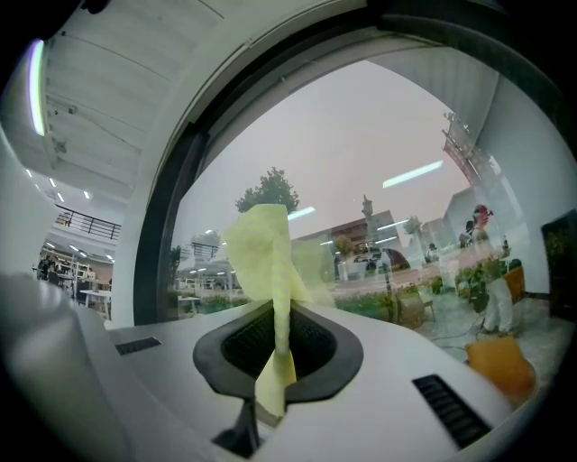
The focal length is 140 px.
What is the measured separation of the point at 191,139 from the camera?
0.850m

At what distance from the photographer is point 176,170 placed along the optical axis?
72.3cm
